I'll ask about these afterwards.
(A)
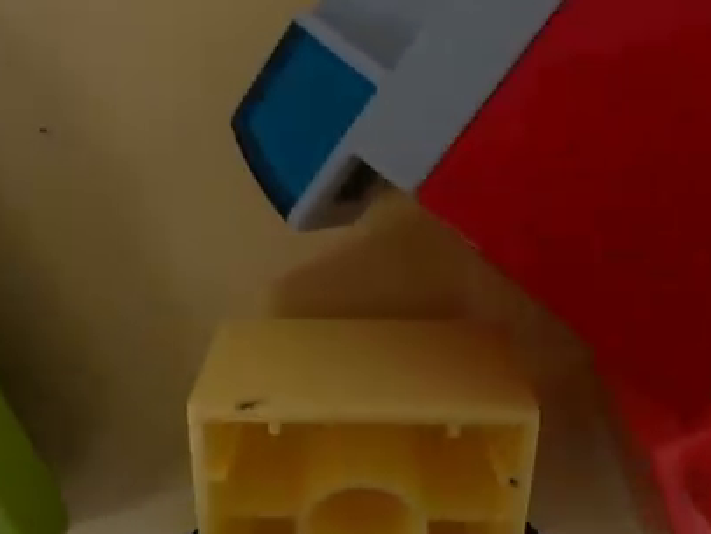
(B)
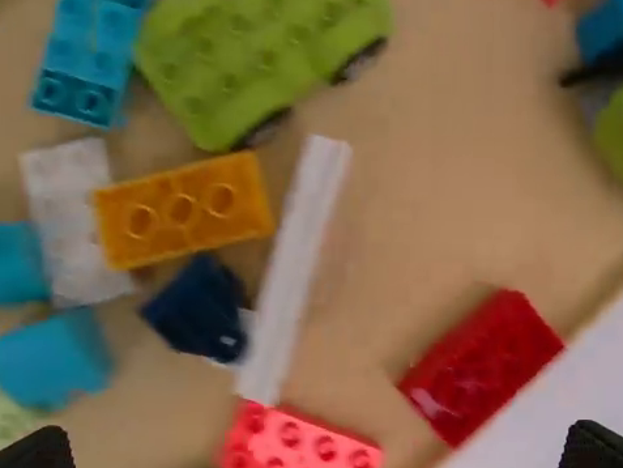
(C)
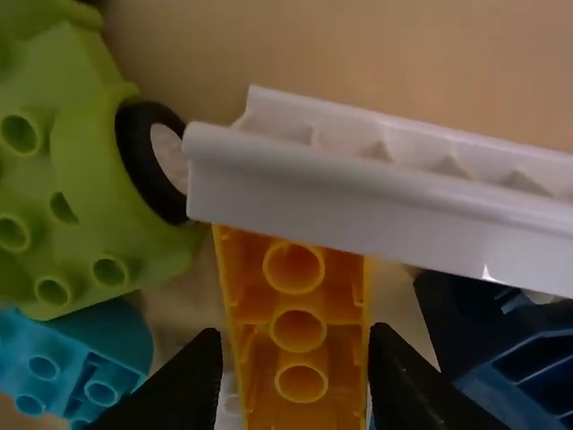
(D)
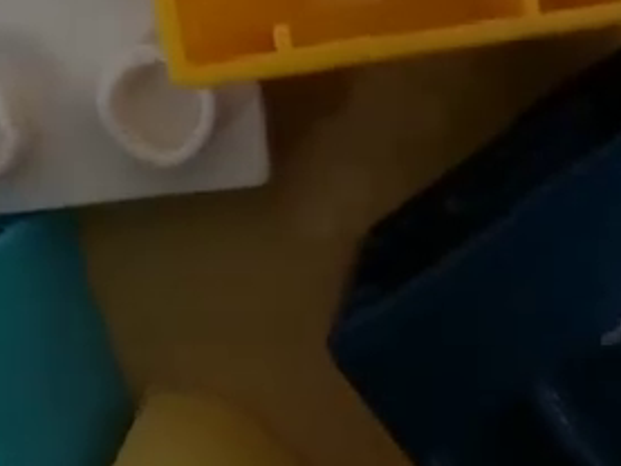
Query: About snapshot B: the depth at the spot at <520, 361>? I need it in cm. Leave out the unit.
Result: 20.6
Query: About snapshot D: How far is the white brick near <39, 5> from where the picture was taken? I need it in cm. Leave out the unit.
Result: 7.0
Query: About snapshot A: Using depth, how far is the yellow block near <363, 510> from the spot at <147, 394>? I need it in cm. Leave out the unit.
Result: 3.7
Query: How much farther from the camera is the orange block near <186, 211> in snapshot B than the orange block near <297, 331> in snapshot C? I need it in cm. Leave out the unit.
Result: 11.3
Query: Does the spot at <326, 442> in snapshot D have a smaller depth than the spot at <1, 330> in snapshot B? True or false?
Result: true
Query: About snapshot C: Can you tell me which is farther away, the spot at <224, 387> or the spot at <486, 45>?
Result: spot at <224, 387>
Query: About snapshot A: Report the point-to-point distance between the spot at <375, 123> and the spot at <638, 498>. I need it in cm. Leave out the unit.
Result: 6.2
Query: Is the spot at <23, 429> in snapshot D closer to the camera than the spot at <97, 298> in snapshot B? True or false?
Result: true
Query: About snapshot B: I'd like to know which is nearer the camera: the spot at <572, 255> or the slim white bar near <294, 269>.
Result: slim white bar near <294, 269>
